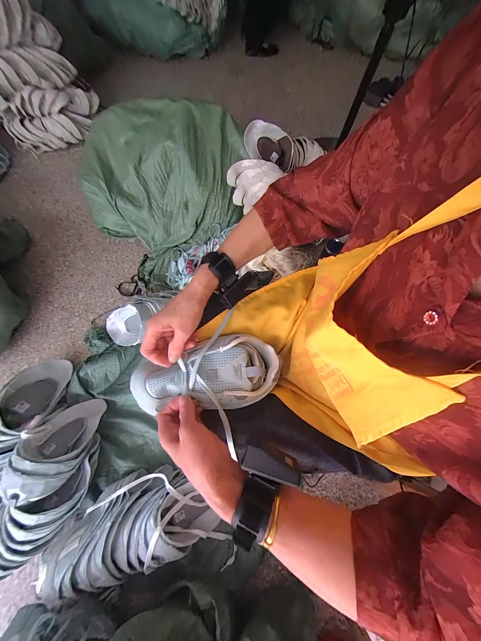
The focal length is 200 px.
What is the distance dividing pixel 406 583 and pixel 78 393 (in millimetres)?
893

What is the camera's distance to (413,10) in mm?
628

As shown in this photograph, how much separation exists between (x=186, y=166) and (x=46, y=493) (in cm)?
104.7

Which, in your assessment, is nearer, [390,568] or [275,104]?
[390,568]

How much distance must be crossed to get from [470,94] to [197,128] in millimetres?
702

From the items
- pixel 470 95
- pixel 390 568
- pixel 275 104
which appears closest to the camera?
pixel 470 95

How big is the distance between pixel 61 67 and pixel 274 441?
181.3 centimetres

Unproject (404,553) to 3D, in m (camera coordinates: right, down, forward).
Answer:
(0.147, 0.210, 0.184)

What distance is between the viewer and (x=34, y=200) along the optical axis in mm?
1044

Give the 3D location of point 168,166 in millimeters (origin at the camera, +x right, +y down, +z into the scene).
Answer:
(-258, -549, 729)

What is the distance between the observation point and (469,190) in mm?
140

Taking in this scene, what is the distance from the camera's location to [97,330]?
2.560 ft

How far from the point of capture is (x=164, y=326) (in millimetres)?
307

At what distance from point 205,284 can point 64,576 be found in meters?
0.760

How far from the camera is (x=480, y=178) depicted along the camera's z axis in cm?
13.5

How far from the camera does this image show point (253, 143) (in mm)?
656

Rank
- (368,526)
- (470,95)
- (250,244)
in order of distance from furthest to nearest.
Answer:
1. (250,244)
2. (368,526)
3. (470,95)

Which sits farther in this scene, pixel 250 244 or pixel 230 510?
pixel 250 244

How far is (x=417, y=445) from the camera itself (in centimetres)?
20.0

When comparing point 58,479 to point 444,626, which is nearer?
point 444,626

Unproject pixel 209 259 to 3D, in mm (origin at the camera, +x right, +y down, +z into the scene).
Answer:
(-49, -96, 319)

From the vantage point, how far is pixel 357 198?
25.4cm

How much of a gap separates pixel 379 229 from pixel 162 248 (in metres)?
0.851
